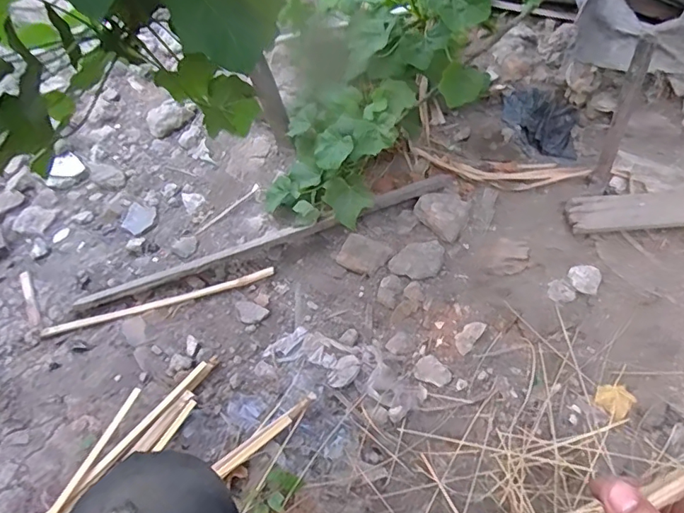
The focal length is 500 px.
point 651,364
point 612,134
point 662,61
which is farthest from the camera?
point 662,61

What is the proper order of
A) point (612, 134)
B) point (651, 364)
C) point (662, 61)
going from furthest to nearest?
point (662, 61)
point (612, 134)
point (651, 364)

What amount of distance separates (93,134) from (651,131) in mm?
1481

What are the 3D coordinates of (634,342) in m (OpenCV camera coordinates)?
(0.544, 0.160, 0.913)

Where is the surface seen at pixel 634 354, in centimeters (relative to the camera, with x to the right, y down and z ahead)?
(53.6, 17.9, 90.3)

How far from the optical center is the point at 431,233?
110.0 centimetres

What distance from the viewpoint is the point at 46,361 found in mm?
1033

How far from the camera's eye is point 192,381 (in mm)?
977

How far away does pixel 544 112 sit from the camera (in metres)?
1.224

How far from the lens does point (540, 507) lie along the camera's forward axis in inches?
30.28

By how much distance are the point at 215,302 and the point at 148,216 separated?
13.55 inches

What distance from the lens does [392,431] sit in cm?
88.2

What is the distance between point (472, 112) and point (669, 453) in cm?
86.7

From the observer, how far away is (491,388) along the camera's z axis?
918mm

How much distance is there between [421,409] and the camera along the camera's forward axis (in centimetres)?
90.8

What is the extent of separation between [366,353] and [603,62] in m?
0.908

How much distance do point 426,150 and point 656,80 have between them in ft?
1.818

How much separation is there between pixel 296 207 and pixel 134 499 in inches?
33.79

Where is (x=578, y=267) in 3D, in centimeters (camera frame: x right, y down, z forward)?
(47.9, 2.3, 100.1)

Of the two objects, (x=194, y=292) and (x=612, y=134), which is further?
(x=194, y=292)

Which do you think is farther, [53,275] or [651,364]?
[53,275]

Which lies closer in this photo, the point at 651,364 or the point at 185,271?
the point at 651,364

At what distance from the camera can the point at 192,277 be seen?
3.764ft
